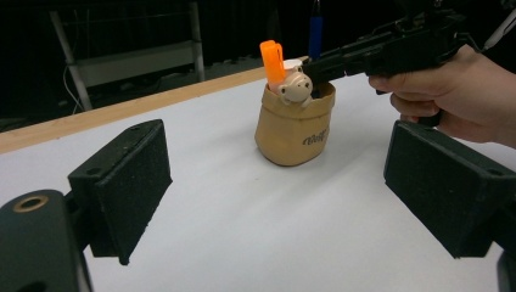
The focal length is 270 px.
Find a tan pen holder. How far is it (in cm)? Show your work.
Position in the image: (292, 129)
Edge pixels: (258, 124), (329, 124)
Apparent size = 329 - 258 = 71 px
Real size ≈ 7.6 cm
Depth = focal length * real size / apparent size = 270 * 7.6 / 71 = 28.9 cm
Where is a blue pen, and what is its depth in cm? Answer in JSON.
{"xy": [312, 50], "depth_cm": 27.4}
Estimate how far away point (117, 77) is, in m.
1.604
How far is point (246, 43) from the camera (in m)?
2.582
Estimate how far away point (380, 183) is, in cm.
27.5
